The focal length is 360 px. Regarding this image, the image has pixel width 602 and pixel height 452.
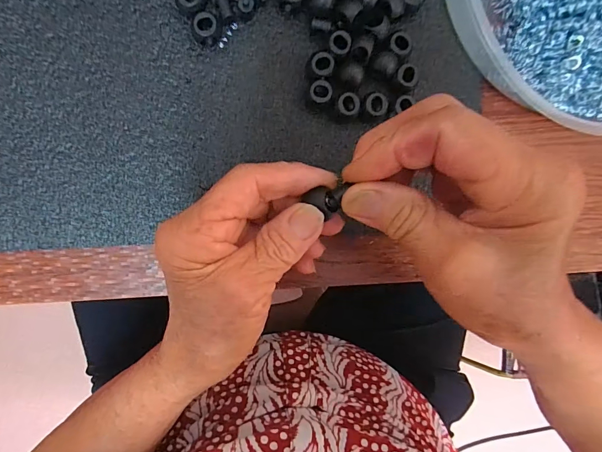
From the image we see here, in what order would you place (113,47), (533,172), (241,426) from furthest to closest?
(241,426), (113,47), (533,172)

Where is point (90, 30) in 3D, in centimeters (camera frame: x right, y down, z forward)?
(-13.4, -12.3, 22.6)

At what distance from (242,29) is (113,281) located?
0.621 ft

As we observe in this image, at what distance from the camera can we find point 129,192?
0.232 meters

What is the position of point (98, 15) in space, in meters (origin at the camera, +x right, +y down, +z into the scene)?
(-0.128, -0.131, 0.226)

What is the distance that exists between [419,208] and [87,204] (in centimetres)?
20.3

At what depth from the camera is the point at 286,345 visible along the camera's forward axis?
32.1cm

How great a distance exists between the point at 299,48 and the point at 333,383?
257 millimetres

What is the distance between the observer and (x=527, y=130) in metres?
0.279

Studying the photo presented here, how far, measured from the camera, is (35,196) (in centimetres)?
22.3

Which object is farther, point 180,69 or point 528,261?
point 180,69

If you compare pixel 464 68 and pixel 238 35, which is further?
pixel 464 68

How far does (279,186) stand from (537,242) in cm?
10.1

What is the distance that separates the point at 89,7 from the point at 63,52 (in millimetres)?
32

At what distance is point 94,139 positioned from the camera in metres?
0.227

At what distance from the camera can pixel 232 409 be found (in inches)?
10.76

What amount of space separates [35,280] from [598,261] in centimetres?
41.6

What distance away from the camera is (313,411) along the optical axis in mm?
264

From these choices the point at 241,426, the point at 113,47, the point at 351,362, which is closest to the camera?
the point at 113,47

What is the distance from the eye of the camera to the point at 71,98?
225 mm

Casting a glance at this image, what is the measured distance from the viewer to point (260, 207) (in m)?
0.180

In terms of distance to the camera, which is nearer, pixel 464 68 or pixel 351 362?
pixel 464 68

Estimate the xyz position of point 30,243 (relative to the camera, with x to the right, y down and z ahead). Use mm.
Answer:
(-183, 12, 225)
